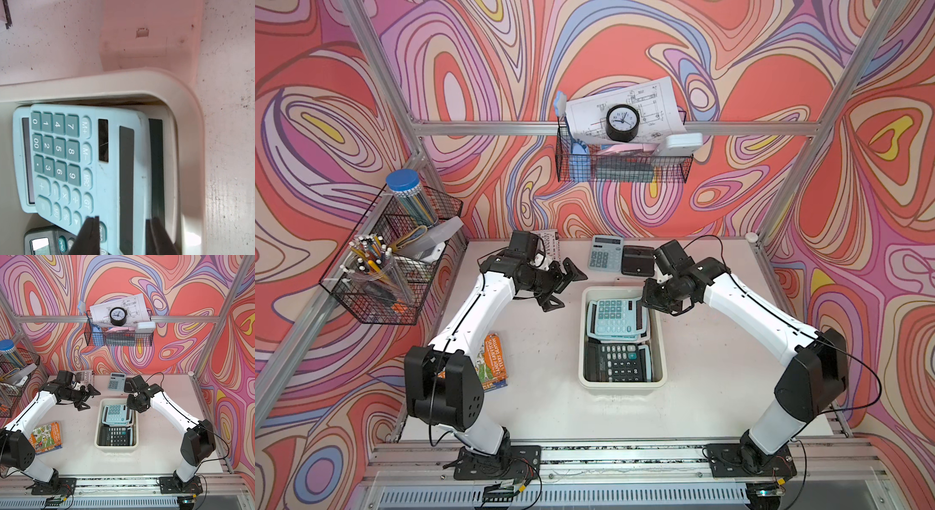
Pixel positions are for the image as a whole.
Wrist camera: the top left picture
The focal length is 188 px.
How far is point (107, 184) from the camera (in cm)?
15.6
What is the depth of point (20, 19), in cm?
31.7
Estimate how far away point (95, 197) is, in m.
0.165
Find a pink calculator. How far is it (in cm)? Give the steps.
Position in the image: (153, 13)
Edge pixels: (102, 13), (201, 20)
Span in pixels = √((201 − 102)² + (20 − 13)²) = 99 px
Physical span ≈ 12.0 cm
Distance = focal length × physical span ÷ span in pixels = 188 × 12.0 ÷ 99 = 22.8 cm
